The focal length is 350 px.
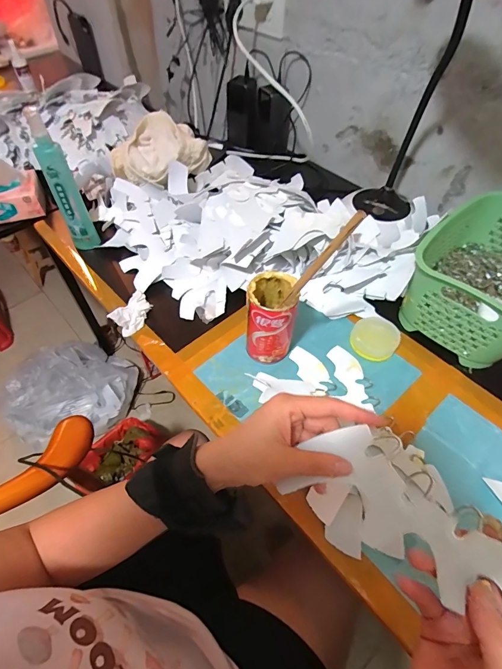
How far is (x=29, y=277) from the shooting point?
5.205 ft

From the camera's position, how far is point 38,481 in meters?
0.455

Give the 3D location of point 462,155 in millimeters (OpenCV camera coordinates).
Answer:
(344, -289, 617)

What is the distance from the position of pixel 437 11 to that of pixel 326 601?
0.829 meters

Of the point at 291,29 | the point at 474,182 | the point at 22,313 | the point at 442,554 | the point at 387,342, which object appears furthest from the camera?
the point at 22,313

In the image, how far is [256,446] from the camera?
27.4 cm

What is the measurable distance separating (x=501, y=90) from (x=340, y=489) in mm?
590

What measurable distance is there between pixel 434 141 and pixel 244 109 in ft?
1.303

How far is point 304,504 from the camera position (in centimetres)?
38.7

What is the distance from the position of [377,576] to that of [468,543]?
0.168 metres

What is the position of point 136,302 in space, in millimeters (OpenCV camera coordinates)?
(-187, -48, 560)

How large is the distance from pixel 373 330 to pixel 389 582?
1.036ft

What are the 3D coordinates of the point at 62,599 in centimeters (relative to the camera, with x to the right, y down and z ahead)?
(-13.6, 19.2, 23.1)

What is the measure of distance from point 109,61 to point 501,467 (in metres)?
1.232

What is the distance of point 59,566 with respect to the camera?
29.8cm

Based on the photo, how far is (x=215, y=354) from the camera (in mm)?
528

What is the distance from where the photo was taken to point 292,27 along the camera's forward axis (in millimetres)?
703

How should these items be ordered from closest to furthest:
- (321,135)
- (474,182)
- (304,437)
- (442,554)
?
(442,554)
(304,437)
(474,182)
(321,135)

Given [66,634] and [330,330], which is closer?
[66,634]

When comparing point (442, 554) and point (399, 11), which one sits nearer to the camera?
point (442, 554)

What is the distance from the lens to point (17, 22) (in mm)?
1034

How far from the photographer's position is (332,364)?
19.72 inches

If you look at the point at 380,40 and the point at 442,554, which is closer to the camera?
the point at 442,554
